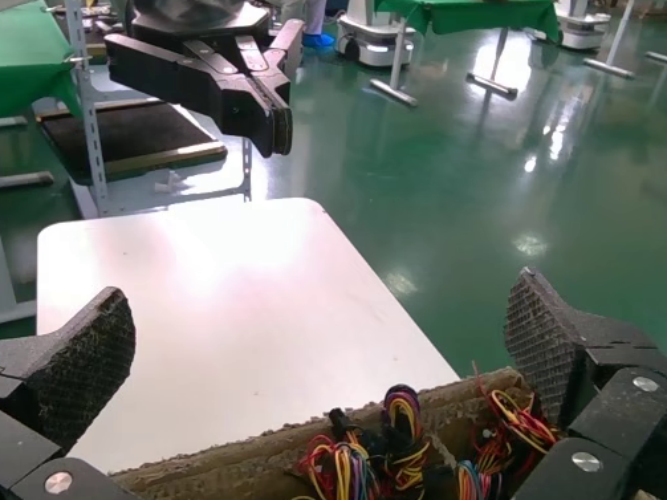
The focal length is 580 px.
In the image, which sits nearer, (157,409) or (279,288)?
(157,409)

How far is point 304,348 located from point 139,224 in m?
0.47

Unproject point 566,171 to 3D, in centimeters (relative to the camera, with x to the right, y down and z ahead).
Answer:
(113.8, -38.6, 296.8)

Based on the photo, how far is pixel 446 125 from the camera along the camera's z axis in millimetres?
3387

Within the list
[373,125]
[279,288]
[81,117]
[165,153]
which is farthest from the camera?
[373,125]

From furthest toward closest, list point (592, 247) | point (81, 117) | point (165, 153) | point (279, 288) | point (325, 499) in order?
point (592, 247) > point (165, 153) > point (81, 117) > point (279, 288) > point (325, 499)

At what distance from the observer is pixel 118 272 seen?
0.96 metres

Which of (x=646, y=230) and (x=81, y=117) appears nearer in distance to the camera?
(x=81, y=117)

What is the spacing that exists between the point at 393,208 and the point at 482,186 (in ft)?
1.63

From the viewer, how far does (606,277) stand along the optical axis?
7.397 ft

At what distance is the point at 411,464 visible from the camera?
1.340ft

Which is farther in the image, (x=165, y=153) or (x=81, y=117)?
(x=165, y=153)

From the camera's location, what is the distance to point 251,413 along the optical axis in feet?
2.37

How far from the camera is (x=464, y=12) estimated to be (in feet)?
11.59

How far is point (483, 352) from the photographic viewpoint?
6.089 ft

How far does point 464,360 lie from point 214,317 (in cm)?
113.2

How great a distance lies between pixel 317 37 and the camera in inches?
175.77

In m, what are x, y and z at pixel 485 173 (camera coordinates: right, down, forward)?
(0.731, -0.375, 2.896)

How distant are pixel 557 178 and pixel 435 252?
0.98m

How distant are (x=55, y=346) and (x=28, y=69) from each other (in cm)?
138.6

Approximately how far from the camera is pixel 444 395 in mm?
454

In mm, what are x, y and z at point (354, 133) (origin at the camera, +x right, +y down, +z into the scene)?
(108, -649, 3242)

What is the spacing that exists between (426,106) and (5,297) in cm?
272.9
